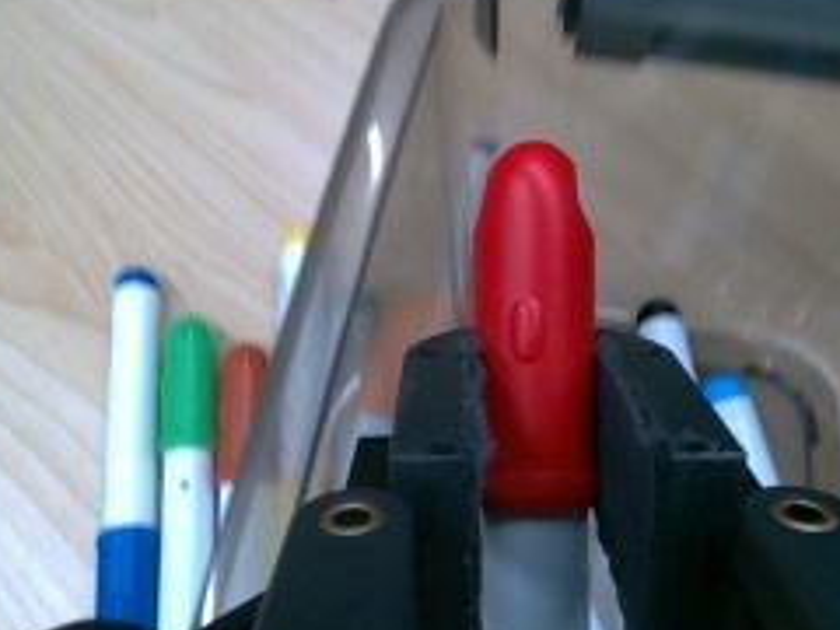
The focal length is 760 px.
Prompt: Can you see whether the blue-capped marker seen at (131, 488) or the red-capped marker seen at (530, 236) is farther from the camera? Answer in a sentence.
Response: The blue-capped marker is farther.

